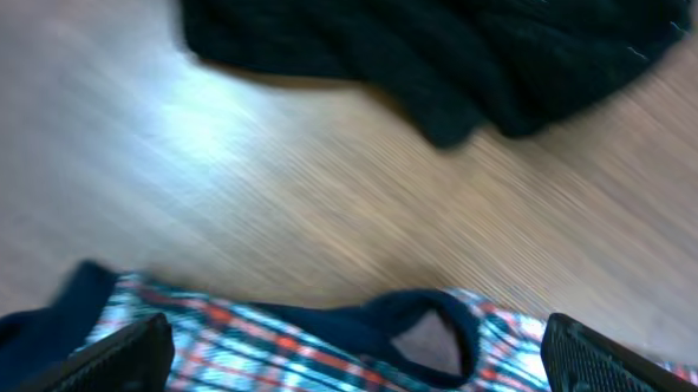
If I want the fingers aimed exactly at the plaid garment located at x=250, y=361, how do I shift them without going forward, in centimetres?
5.5 cm left and 8.8 cm down
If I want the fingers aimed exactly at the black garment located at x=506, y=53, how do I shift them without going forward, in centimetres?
7.0 cm right and 5.4 cm up
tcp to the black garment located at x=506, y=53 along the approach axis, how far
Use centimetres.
About 12.4 cm
